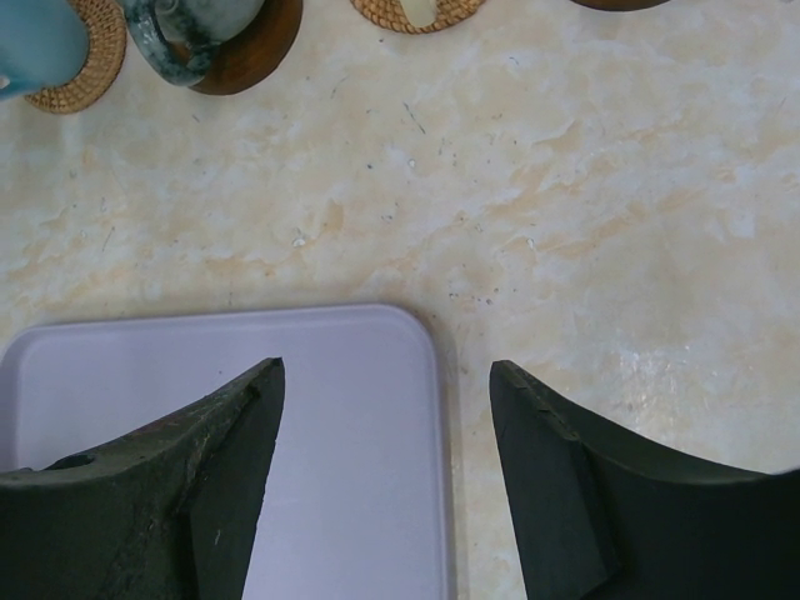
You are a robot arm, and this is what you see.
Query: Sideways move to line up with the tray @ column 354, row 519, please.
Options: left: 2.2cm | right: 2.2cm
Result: left: 2.2cm
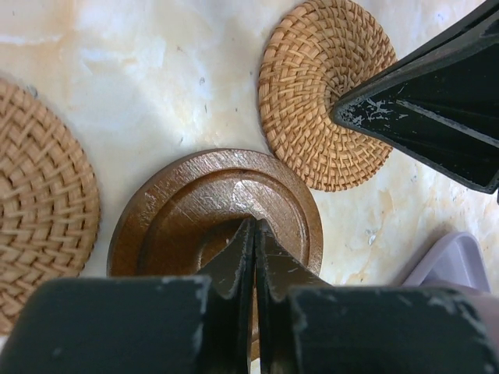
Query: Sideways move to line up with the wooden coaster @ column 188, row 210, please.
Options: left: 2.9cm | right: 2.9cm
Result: left: 2.9cm
